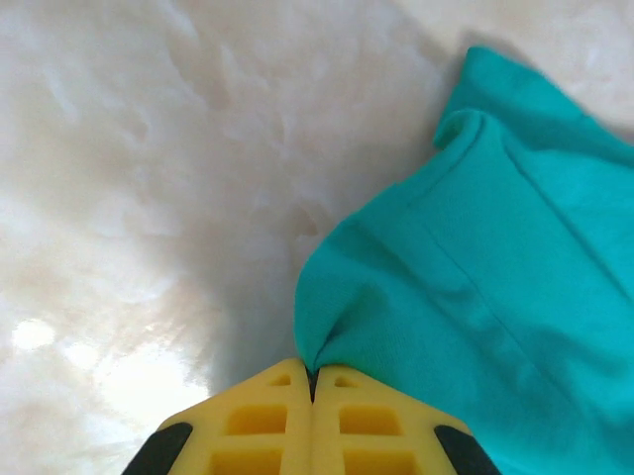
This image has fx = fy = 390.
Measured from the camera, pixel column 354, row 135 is 0.145 m away.
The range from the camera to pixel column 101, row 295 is 0.137 m.
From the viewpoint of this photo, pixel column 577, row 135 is 0.156 m away.
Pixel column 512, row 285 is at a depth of 0.159 m.
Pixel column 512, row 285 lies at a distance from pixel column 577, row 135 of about 0.066 m.
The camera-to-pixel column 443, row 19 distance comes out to 0.144 m.
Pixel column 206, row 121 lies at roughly 0.135 m from the camera.
